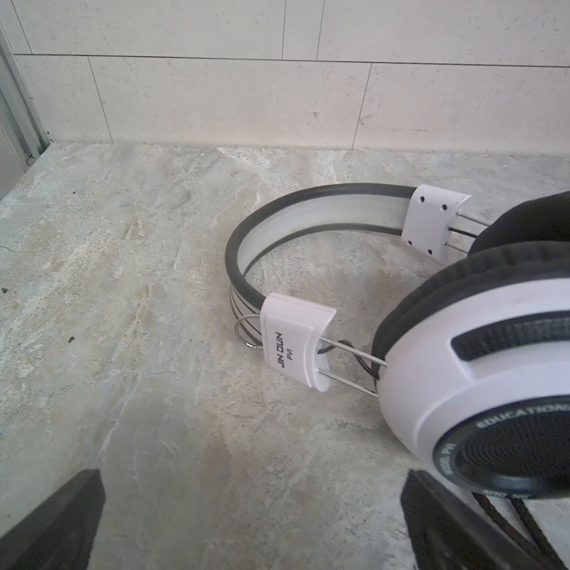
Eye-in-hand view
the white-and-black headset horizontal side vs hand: right
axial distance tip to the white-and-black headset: 1.6 cm
